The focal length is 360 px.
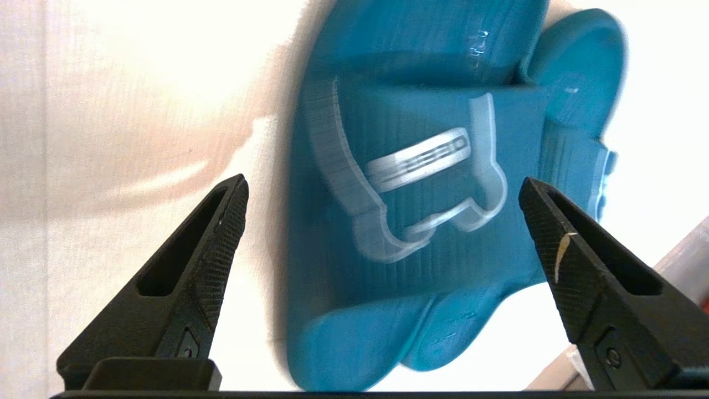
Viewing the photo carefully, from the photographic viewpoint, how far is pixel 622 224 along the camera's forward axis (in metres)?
0.355

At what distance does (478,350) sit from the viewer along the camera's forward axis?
1.068 feet

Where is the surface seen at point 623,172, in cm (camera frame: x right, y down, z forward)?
(22.2, -2.4, 29.5)

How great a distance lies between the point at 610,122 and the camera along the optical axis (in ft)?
0.798

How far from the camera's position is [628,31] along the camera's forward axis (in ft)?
0.657

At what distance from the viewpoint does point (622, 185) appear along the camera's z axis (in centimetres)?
30.7

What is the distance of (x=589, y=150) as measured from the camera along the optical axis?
24.3cm

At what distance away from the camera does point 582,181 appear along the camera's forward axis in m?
0.251

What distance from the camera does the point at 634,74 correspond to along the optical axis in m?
0.225

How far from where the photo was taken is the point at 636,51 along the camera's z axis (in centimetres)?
21.2
